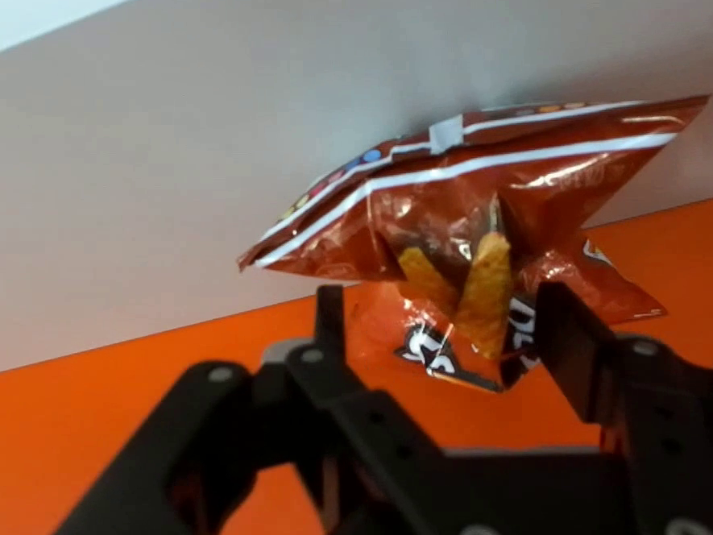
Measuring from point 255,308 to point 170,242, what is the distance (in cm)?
9.1

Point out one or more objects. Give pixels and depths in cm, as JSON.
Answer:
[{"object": "packet", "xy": [450, 188], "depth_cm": 16.5}]

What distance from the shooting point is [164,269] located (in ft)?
0.903

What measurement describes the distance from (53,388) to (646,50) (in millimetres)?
352

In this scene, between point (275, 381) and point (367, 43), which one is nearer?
point (275, 381)

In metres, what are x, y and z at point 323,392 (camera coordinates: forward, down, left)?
(0.109, 0.023, 0.006)

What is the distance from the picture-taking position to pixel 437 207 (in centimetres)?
16.8

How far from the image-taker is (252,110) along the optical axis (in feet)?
0.610

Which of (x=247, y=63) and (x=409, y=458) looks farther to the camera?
(x=247, y=63)

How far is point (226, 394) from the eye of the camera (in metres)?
0.109

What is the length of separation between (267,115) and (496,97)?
2.97 inches

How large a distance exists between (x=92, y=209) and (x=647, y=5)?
197mm

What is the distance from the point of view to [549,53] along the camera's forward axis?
0.182m

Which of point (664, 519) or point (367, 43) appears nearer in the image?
point (664, 519)

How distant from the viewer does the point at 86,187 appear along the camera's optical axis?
0.689 feet

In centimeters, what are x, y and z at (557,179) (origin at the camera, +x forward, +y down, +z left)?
(15.7, -2.3, -5.3)

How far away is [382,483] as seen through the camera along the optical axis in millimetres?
82

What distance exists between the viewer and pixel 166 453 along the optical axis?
9.4 cm
